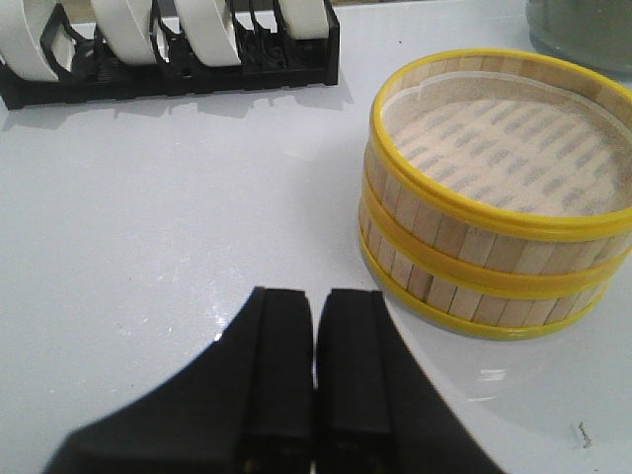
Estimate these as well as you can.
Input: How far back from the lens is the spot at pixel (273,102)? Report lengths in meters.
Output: 0.601
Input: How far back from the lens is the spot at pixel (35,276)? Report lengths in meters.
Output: 0.409
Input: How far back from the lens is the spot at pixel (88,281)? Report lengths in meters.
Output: 0.406
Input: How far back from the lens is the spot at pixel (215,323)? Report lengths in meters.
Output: 0.382
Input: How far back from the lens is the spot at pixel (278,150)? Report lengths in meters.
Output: 0.536
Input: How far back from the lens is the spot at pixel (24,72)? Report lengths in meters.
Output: 0.553
